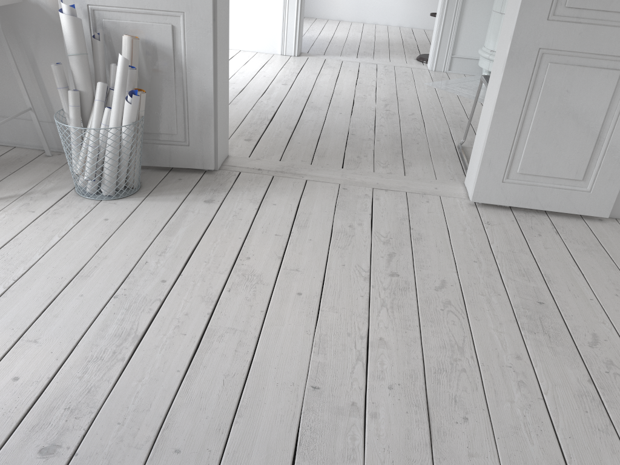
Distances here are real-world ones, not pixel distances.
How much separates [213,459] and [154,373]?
0.34 metres

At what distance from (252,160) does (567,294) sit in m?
1.70

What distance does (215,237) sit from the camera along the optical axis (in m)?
2.22

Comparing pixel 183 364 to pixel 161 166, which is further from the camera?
pixel 161 166

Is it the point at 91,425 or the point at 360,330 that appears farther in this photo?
the point at 360,330

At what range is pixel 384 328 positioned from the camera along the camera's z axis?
1789 millimetres

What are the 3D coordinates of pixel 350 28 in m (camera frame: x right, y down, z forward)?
(0.54, -2.73, 7.25)

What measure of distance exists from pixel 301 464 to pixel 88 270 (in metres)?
1.09

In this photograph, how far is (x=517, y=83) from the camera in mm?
2367

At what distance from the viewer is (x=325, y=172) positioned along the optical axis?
289cm

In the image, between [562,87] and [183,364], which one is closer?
[183,364]

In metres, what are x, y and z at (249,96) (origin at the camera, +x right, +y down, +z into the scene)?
(-0.46, -1.01, 4.05)

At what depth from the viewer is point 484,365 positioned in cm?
167

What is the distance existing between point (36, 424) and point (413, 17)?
7.61 metres

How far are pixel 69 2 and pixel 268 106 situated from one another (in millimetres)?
1711

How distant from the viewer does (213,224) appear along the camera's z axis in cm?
230

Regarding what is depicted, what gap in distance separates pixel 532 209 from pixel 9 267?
234cm

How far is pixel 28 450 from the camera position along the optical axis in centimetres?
129

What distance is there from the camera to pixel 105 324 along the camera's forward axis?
1.70 m

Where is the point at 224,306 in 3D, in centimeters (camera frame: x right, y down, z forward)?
(-29, 26, 183)

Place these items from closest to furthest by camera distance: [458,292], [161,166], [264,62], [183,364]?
1. [183,364]
2. [458,292]
3. [161,166]
4. [264,62]

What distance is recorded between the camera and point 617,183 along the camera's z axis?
2.53 metres

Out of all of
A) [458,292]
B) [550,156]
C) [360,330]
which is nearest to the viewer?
[360,330]
